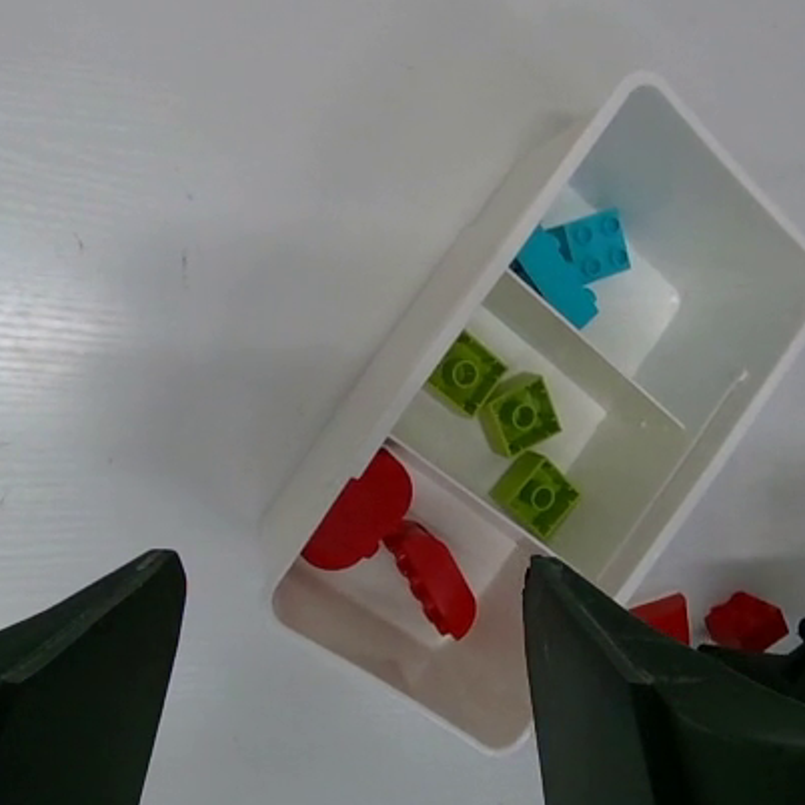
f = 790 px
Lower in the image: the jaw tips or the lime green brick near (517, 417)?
the jaw tips

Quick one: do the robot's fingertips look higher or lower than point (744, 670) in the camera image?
higher

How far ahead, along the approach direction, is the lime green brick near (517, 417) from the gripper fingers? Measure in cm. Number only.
20.1

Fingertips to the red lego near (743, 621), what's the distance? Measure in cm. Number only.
39.2

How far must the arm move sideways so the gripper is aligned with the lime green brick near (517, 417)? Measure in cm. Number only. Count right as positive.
7.8

